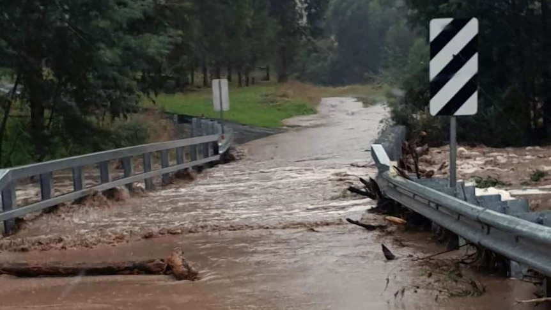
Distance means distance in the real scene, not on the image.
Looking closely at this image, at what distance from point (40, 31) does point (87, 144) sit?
4.23m

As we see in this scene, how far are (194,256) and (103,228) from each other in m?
2.56

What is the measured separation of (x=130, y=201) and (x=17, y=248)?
5.00 m

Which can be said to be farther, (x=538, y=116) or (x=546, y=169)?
(x=538, y=116)

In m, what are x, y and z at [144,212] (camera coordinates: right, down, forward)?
(-2.01, 0.88, 11.57)

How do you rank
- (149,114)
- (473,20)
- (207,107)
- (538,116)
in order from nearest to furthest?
(473,20)
(538,116)
(149,114)
(207,107)

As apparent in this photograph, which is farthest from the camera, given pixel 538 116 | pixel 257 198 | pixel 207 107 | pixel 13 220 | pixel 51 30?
pixel 207 107

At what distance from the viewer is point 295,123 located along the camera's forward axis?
4069 centimetres

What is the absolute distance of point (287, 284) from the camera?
20.8ft

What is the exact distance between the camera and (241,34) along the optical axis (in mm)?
65750

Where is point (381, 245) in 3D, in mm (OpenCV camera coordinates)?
(1043, 889, 7379)

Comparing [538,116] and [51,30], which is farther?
[538,116]

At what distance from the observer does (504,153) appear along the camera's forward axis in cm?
1759

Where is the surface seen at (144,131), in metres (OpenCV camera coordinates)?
(-4.42, -0.80, 25.48)

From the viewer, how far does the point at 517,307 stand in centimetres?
517

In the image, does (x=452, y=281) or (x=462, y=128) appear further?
(x=462, y=128)

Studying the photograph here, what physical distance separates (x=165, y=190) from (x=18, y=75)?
8.72 m

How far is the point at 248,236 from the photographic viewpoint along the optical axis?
8.81 metres

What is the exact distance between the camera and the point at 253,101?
2286 inches

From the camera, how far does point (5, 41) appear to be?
66.3 feet

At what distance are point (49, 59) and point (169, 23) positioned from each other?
8.66 m

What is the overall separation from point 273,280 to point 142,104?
102ft

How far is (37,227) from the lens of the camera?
10234 mm
